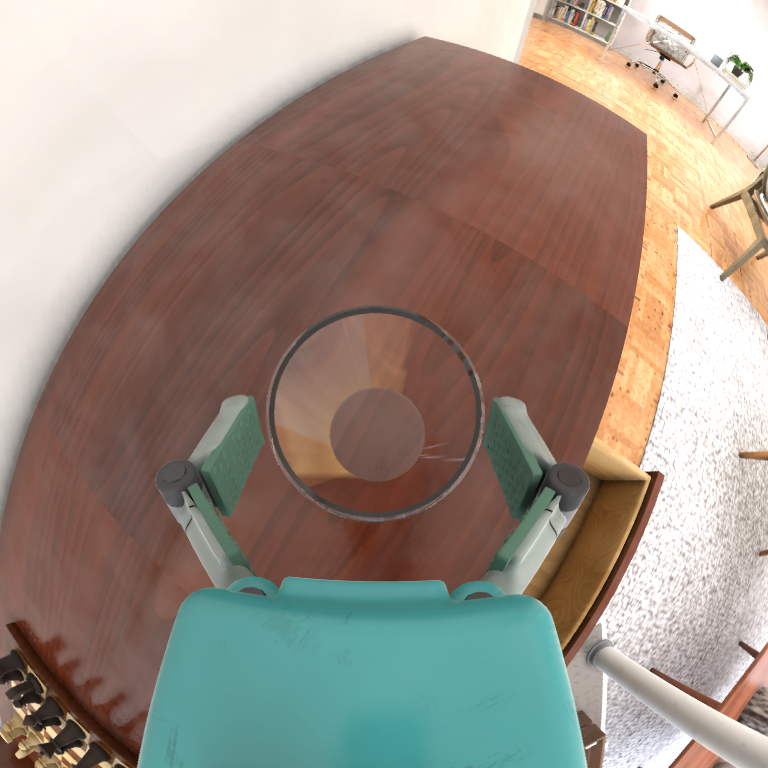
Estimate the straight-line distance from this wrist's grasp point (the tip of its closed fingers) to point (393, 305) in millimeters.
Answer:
112

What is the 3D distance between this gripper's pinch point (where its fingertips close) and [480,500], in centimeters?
10.4

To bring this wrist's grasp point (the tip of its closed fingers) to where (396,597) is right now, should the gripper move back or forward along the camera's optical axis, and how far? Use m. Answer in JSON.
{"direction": "back", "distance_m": 0.083}

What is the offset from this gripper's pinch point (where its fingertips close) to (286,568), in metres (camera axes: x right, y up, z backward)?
(-0.057, -0.101, -0.046)

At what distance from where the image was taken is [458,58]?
1.108ft

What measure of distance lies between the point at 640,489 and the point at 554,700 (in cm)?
52.8

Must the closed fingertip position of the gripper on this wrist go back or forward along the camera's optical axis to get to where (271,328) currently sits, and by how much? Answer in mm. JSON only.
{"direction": "forward", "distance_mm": 83}

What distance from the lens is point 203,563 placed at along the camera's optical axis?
0.236ft

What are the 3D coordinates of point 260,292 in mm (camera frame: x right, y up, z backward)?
(-90, 67, -225)

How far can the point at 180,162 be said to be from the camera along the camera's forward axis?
0.806ft

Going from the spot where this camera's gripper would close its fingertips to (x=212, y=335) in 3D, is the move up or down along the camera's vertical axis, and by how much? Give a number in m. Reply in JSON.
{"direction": "up", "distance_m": 0.050}

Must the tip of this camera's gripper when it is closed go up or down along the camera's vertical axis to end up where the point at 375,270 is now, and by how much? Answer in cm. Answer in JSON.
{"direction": "up", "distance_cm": 9.7}

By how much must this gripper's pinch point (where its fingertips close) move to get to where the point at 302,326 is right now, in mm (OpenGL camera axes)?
(-51, 54, -83)

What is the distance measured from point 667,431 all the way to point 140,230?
1.347m

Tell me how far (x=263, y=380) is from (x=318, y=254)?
0.102m

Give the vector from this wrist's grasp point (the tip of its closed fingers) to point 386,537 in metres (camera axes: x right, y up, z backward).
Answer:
(0.006, -0.078, -0.052)

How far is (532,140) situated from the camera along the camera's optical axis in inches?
11.00

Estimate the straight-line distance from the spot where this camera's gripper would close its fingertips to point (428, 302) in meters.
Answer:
0.119

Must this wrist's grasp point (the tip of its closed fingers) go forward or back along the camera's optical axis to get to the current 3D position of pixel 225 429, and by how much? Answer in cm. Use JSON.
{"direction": "back", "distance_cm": 2.8}

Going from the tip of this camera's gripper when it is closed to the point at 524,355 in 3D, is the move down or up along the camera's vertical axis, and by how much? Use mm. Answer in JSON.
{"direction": "up", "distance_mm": 35}
